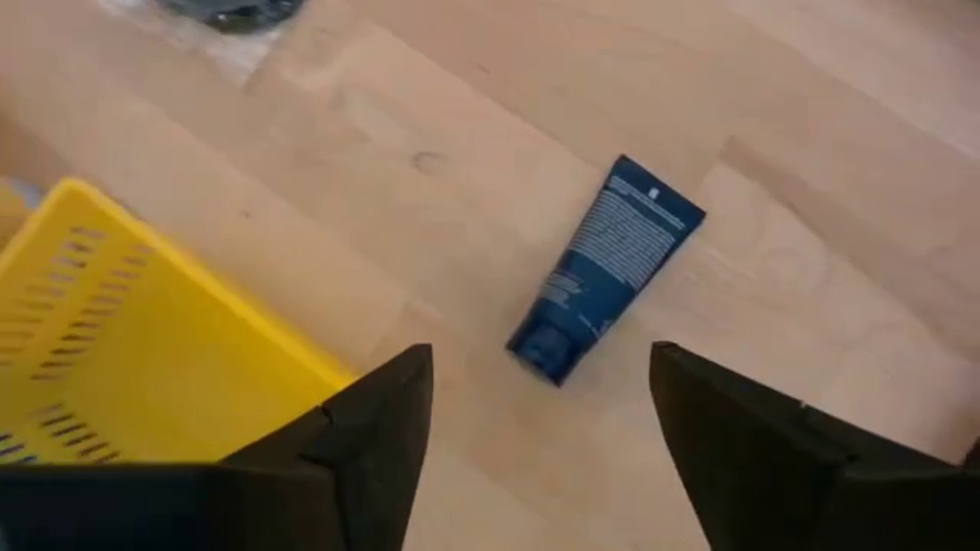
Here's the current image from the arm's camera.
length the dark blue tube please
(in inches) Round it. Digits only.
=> 4
